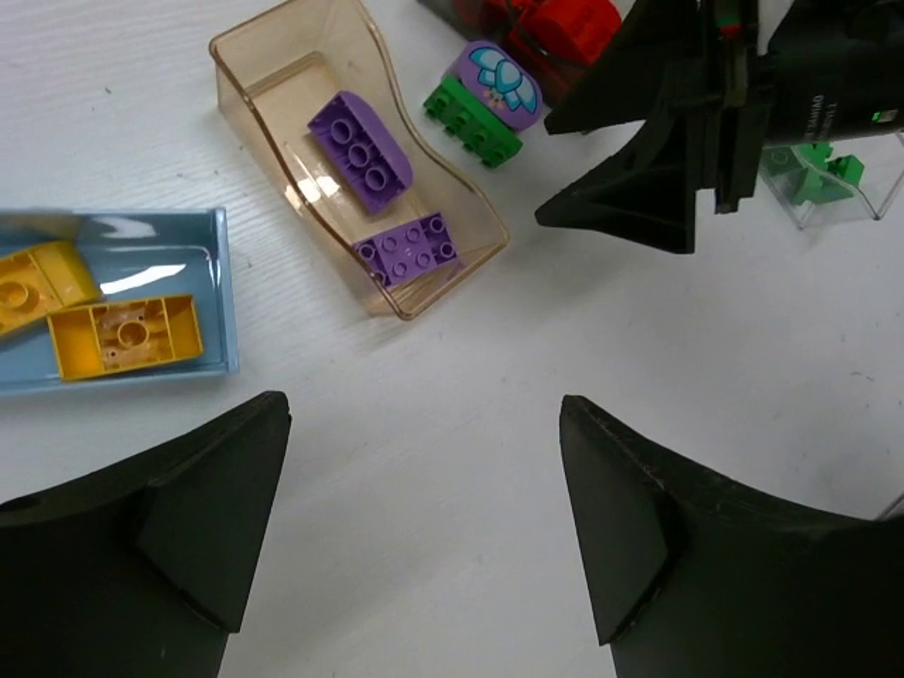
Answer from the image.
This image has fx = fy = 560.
<question>quick one: in the image, would the green lego near [469, 120] go down or up to get to the yellow-orange lego near [102, 339]?</question>
<answer>down</answer>
<question>Image-space vertical direction needed to move the yellow-orange lego near [102, 339] onto the purple lego near [349, 133]: up or down?</question>
<answer>up</answer>
<question>Which side of the image would the purple lego near [349, 133] move toward on its way to the yellow-orange lego near [102, 339], the left or the right?</question>
<answer>left</answer>
<question>Is the purple lego near [349, 133] under 85 millimetres wide?</question>
<answer>Yes.</answer>
<question>When the green lego near [469, 120] is moved to the yellow-orange lego near [102, 339], does it go right or left in the photo?</question>
<answer>left</answer>
